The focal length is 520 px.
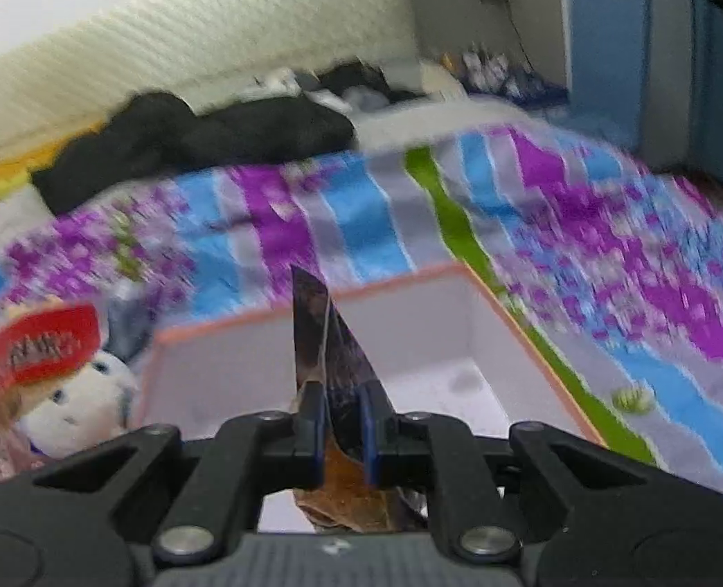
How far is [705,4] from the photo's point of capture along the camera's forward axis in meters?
1.553

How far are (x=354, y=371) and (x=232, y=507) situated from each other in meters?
0.067

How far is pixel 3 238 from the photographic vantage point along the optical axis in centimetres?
88.8

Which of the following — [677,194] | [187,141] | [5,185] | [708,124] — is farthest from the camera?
[708,124]

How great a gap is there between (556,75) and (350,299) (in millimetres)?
1699

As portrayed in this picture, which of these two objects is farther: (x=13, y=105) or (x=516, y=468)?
(x=13, y=105)

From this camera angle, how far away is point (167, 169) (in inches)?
34.42

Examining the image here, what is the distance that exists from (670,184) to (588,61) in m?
1.101

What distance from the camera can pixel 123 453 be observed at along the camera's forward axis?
0.079 metres

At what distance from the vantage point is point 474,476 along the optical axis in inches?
2.96

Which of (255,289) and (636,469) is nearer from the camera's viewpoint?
(636,469)

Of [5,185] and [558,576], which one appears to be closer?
[558,576]

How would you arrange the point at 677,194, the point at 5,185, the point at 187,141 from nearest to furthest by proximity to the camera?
the point at 677,194
the point at 187,141
the point at 5,185

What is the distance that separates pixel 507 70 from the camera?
1879 millimetres

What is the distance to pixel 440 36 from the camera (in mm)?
1908

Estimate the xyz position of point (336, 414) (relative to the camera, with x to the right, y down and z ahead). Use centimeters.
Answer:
(-0.6, 3.0, 12.6)

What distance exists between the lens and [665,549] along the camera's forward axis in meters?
0.050

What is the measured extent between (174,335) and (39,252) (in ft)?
1.370

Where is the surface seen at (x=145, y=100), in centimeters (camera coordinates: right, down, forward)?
(-51.4, -46.0, 109.0)

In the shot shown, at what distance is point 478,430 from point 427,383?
0.087 meters

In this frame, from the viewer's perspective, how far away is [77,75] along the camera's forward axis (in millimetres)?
1625

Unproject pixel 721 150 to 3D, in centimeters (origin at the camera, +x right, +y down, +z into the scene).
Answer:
(162.7, -61.5, 182.1)

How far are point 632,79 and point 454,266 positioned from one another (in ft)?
4.388
